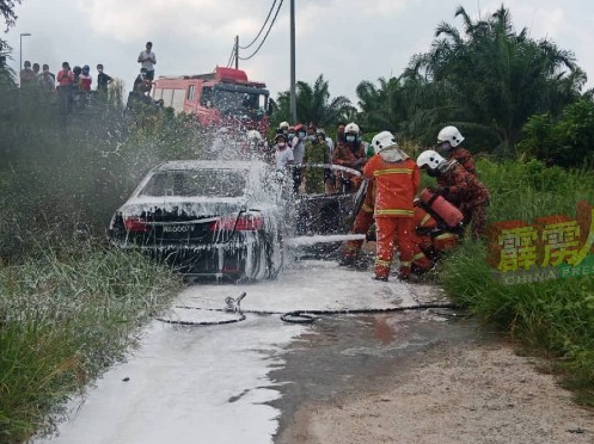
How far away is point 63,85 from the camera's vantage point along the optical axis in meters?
18.9

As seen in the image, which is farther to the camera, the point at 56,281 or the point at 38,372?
the point at 56,281

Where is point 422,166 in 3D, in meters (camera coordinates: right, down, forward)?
(1.36, -0.60, 9.41)

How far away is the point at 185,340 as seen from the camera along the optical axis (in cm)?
658

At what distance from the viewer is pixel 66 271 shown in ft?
21.9

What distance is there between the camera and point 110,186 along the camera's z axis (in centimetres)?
1168

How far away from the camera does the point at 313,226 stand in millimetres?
10999

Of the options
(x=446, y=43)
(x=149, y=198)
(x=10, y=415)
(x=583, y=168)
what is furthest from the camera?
(x=446, y=43)

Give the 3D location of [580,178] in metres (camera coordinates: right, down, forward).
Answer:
(4.31, -0.67, 13.24)

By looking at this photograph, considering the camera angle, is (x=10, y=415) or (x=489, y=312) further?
(x=489, y=312)

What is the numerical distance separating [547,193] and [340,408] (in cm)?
573

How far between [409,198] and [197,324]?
10.6ft

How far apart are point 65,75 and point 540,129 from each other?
10405 millimetres

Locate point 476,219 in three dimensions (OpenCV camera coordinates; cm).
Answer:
(188, -3, 914)

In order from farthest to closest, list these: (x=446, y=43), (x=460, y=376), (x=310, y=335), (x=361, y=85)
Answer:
(x=361, y=85) → (x=446, y=43) → (x=310, y=335) → (x=460, y=376)

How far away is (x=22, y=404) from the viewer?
13.3ft

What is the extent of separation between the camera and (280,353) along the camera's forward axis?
6264 mm

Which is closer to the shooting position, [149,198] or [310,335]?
[310,335]

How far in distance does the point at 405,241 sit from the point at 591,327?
4012 millimetres

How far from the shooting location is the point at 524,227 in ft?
25.9

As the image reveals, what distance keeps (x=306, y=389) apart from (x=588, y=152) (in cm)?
1105

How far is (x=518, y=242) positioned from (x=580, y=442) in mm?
3343

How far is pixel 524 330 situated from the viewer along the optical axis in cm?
656
